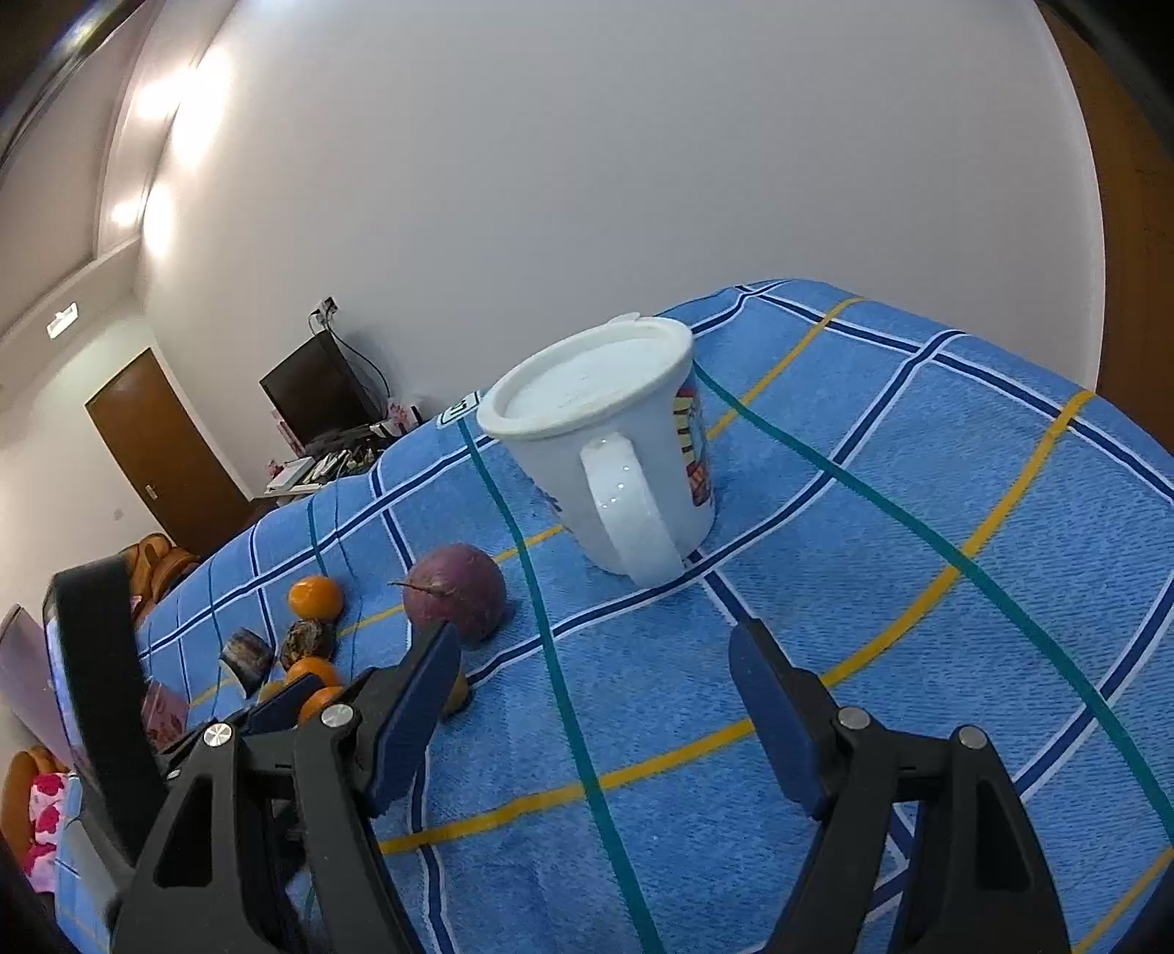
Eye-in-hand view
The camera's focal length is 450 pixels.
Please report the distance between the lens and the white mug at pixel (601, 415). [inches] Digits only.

6.1

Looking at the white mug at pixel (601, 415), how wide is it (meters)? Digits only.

0.080

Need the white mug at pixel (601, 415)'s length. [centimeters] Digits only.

12.2

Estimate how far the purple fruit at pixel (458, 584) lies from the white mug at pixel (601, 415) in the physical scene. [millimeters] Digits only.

103

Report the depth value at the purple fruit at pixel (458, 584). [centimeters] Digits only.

19.9

